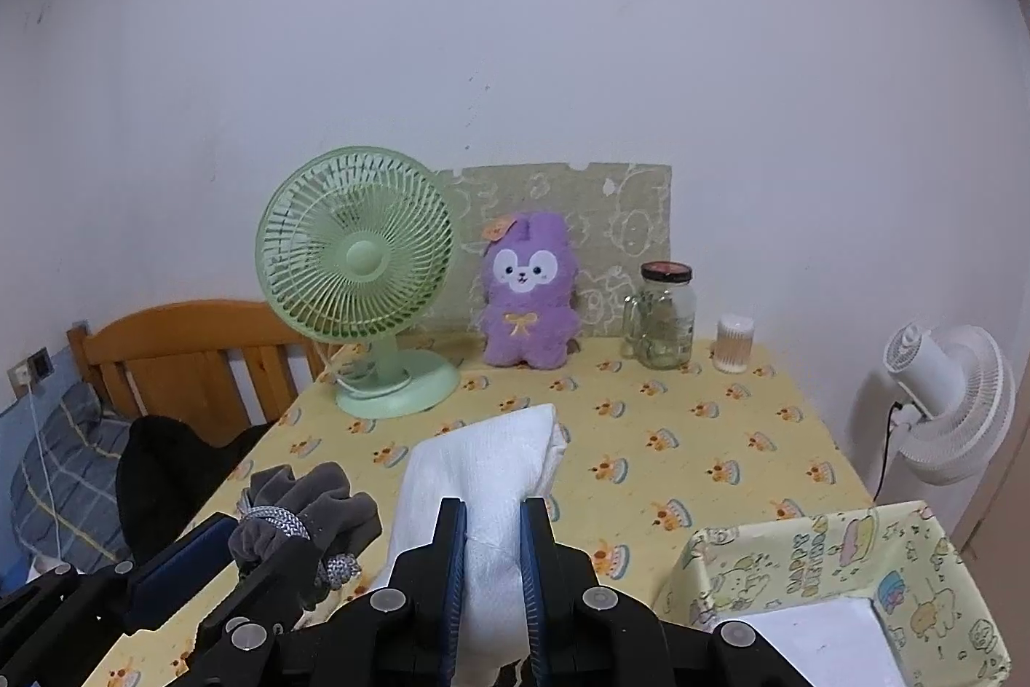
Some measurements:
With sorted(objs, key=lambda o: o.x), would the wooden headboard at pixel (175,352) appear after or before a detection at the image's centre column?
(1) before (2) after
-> (1)
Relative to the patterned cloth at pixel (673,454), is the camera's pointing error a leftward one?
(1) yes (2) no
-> (1)
